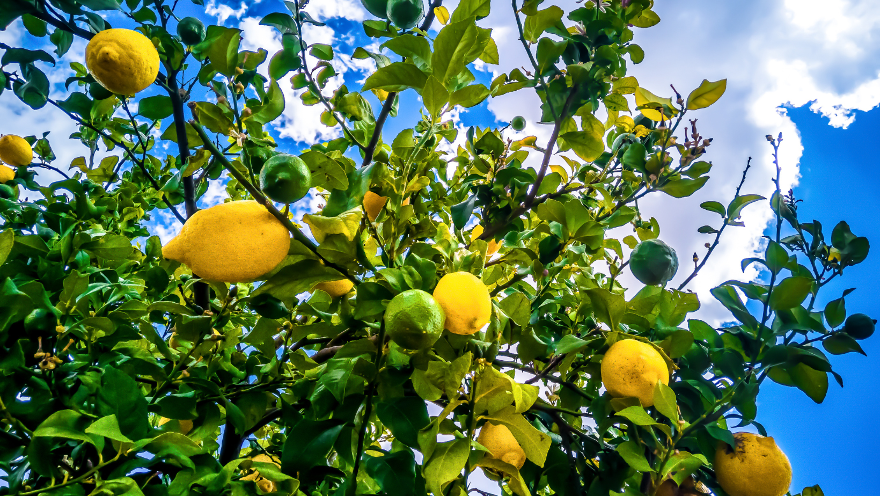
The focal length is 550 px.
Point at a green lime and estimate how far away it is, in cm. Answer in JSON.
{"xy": [413, 320], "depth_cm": 42.9}
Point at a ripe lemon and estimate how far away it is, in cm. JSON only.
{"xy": [231, 242], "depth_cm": 47.9}
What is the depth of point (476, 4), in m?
0.59
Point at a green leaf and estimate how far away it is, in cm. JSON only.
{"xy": [396, 78], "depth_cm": 52.2}
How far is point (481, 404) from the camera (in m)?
0.52
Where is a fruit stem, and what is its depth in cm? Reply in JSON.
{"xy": [266, 203], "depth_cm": 47.0}
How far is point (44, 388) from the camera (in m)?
0.56
